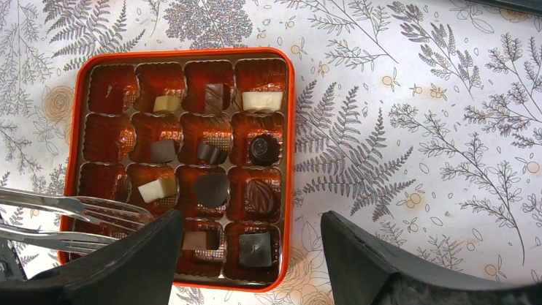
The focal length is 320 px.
Input: Lateral offset direction of the ribbed brown chocolate @ (264, 201) relative to the TCP: left or right?
Output: Right.
Input: how much further forward from fingertips to the ribbed brown chocolate @ (264, 201)
Give it in centimeters. No need to be exact.
Output: 8 cm.
Input: What lateral offset do the fingertips have to make up to be aligned with the cream-white rectangular chocolate @ (158, 189)? Give it in centimeters. No need to be exact.
Output: Left 8 cm.
Input: Fingertips: closer than 9 cm to the glossy orange box @ (121, 82)? True or false?
Output: False.
Input: What's the remaining forward stroke to the cream-white rectangular chocolate @ (158, 189)? Give it in centimeters. No need to be exact.
Output: 8 cm.
